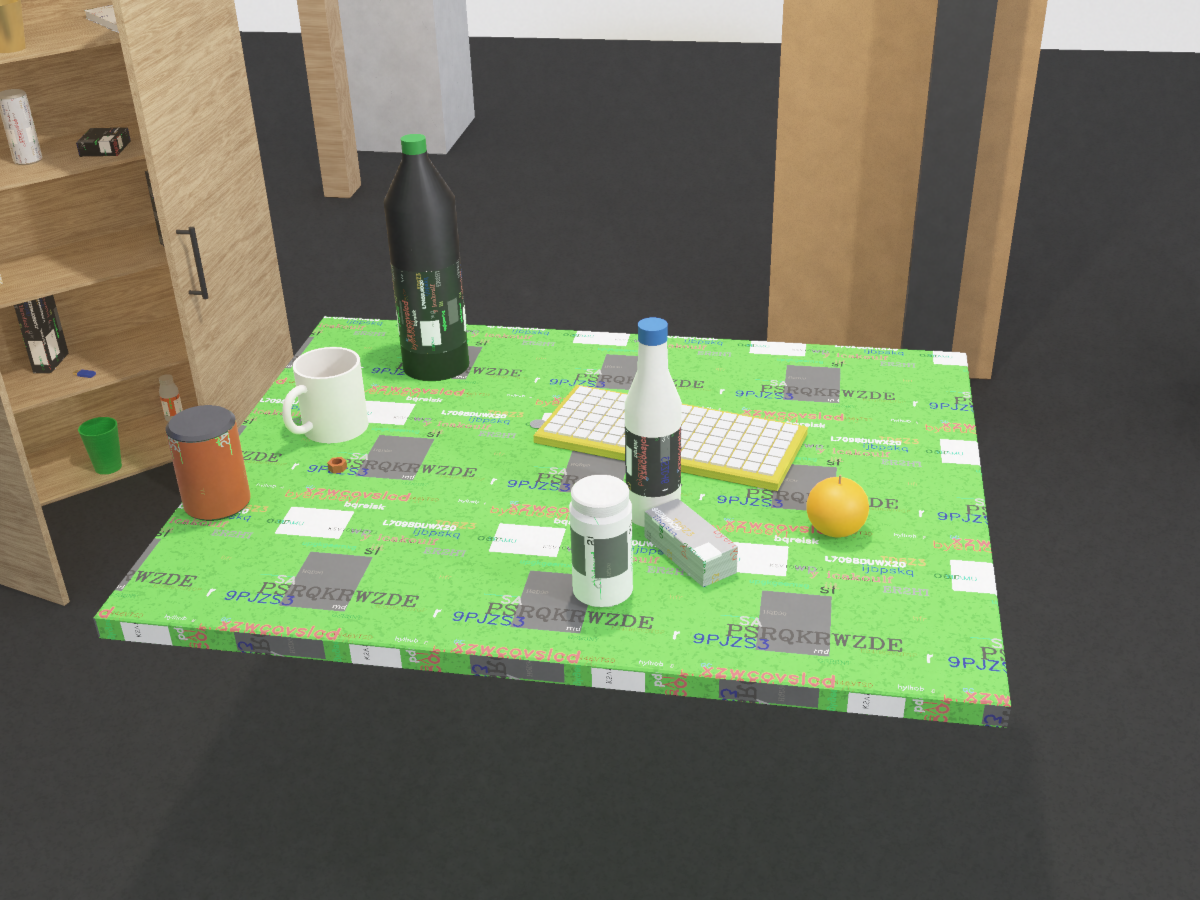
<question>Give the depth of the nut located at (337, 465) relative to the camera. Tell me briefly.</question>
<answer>Roughly 5.1 feet.</answer>
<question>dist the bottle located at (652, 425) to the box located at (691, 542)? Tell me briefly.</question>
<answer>Close to 0.4 feet.</answer>
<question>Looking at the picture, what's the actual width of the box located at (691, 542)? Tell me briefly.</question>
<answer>Best guess: 0.2 feet.</answer>
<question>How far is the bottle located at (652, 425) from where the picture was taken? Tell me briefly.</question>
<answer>Estimated at 4.5 feet.</answer>
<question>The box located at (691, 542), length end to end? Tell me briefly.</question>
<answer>About 0.4 feet.</answer>
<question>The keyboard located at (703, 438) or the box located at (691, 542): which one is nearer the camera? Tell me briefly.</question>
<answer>Pretty sure it's the box.</answer>
